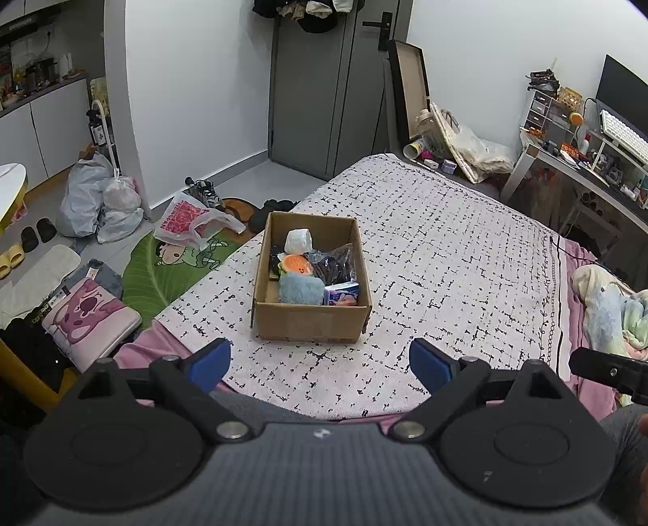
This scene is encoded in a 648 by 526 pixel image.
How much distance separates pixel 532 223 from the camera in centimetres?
72.5

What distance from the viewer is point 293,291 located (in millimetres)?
396

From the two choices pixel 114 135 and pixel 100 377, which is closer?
pixel 100 377

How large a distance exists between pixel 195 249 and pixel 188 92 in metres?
0.73

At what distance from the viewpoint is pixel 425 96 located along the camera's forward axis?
1.12 meters

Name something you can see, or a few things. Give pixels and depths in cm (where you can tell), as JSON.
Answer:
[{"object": "desk", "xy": [592, 179]}, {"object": "small packet", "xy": [342, 292], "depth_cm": 41.0}, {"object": "orange plush", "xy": [297, 263], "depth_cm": 48.8}, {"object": "dark bag", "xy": [335, 264], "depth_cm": 46.4}, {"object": "green mat", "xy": [169, 266], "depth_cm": 108.6}, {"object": "grey door", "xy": [320, 89], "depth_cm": 139.2}]

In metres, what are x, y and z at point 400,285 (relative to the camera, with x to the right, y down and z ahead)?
(0.142, 0.028, 0.529)

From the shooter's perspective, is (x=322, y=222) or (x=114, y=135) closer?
(x=322, y=222)

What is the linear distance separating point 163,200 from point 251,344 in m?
1.19

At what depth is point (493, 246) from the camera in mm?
635

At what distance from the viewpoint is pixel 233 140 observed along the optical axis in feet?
4.96

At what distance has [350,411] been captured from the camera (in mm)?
346

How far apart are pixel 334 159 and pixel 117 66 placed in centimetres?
122.7

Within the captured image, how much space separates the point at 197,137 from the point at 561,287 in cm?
156.4

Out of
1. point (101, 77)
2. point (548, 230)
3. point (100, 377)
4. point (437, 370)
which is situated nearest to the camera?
point (100, 377)

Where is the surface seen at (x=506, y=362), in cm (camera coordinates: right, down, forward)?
(30.2, 15.1, 40.9)

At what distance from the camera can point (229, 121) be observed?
1415 mm

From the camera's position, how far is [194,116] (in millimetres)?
1209
